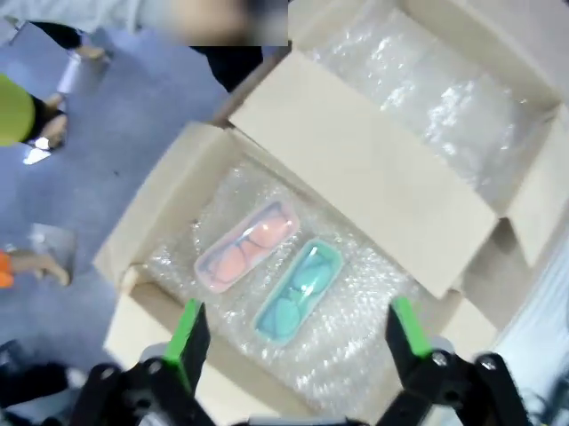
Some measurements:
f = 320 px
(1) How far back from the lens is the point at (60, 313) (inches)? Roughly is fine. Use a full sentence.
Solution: In this image, the depth of the point at (60, 313) is roughly 57 inches.
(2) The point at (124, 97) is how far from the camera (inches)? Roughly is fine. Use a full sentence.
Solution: Measured from the camera, the point at (124, 97) is 60 inches away.
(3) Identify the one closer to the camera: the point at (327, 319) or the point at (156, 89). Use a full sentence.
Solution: Of the point at (327, 319) and the point at (156, 89), the one in front from the camera's view is the point at (327, 319).
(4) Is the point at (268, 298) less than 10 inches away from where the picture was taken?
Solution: no
